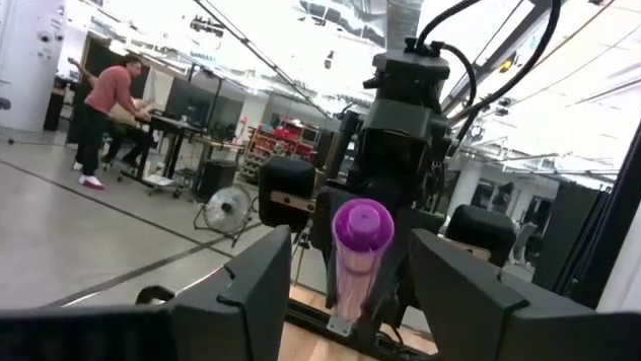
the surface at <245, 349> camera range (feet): 0.2
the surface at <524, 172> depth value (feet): 15.2
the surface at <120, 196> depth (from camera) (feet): 12.3
